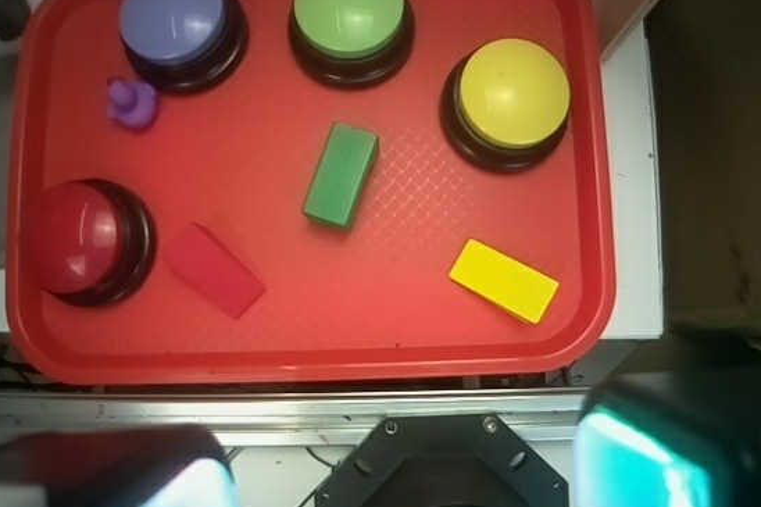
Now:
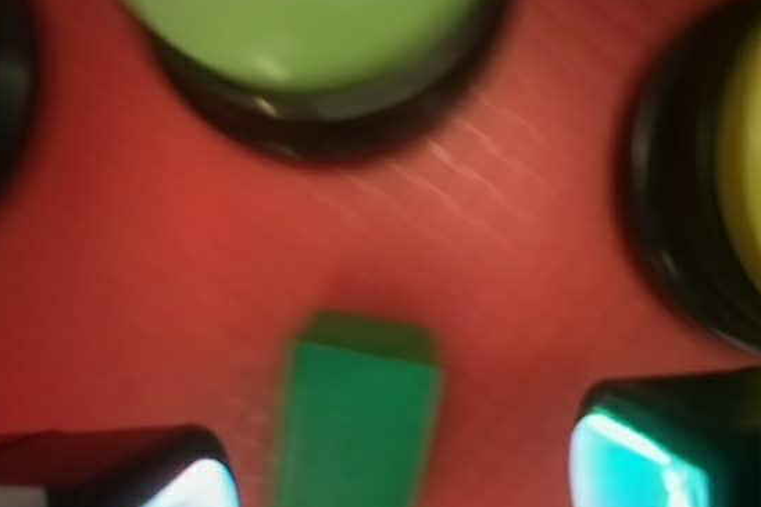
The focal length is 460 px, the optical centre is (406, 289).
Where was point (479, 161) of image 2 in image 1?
[383, 104]
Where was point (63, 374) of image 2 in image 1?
[218, 165]
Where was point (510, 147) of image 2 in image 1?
[393, 100]
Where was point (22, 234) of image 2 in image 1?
[215, 112]
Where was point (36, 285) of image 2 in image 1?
[216, 130]
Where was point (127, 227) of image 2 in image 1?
[257, 113]
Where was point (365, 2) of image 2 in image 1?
[348, 45]
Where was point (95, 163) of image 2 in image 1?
[250, 91]
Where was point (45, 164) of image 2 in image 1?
[230, 89]
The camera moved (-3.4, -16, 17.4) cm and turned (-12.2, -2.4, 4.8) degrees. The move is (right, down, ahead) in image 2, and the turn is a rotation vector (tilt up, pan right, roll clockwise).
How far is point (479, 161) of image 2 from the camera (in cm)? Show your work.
Match in image 1: (383, 104)
Lens distortion: small
Corrected for the turn = (383, 104) rotated by (12.2, 2.4, -4.8) degrees = (379, -20)
Disparity in y = -20 - 161 = -181 px
Pixels from centre = -20 - 289 = -309 px
Depth = (focal length * move down - pixels from centre * move ahead) / disparity = (460 * (-16) - (-309) * 17.4) / (-181) = (-7360 - (-5376.6)) / (-181) = -1983.4 / (-181) = 11.0 cm
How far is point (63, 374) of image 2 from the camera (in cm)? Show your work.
Match in image 1: (218, 165)
Lens distortion: too large to triangulate
Depth: about 11.5 cm
